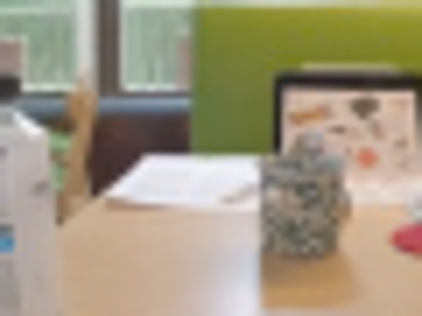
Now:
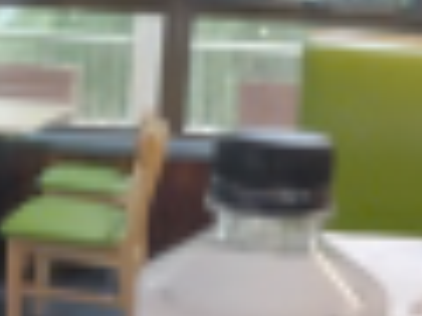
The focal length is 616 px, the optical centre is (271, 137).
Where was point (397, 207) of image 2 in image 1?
hidden
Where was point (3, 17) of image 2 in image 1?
out of view
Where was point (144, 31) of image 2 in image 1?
out of view
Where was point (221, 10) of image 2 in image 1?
out of view
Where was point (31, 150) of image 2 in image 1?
out of view
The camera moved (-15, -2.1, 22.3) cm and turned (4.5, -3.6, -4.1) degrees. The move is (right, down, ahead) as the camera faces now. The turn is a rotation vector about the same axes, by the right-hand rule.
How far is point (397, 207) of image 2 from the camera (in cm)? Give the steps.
In image 1: hidden, so can't triangulate
Depth ~ 130.9 cm
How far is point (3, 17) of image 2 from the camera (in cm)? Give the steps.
In image 1: out of view, so can't triangulate
Depth ~ 306.7 cm
